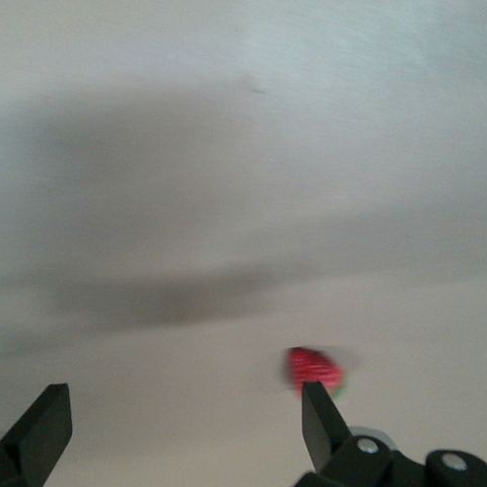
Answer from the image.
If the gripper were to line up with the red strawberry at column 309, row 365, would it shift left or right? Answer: Right.
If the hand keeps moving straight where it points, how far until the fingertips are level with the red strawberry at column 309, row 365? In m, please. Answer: About 0.08 m.
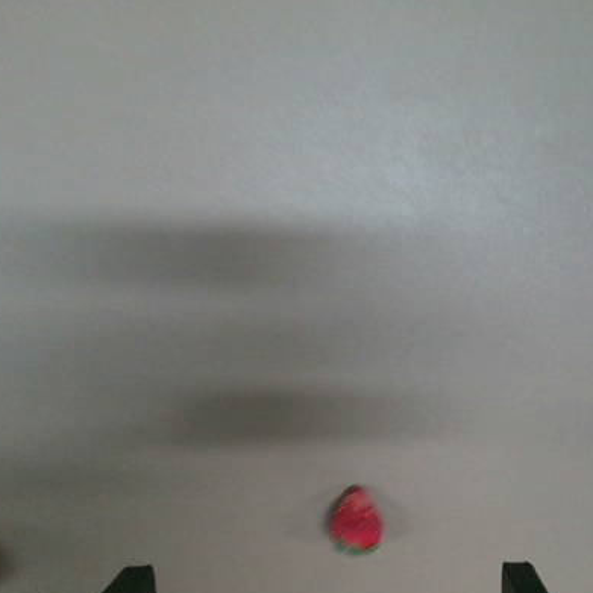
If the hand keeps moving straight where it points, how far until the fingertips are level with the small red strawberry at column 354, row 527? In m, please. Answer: About 0.18 m.
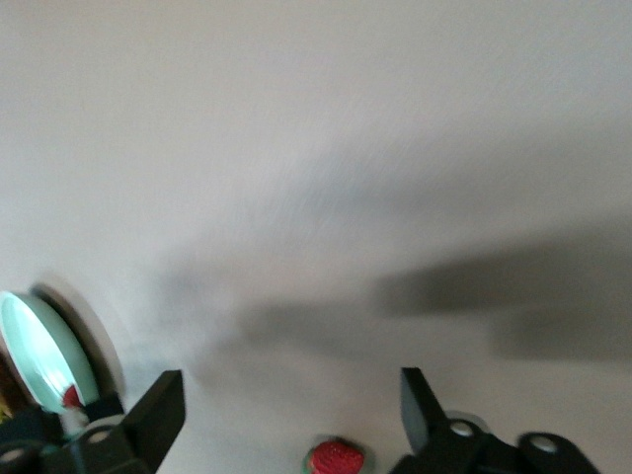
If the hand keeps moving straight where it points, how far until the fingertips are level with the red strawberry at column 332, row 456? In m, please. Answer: About 0.07 m.
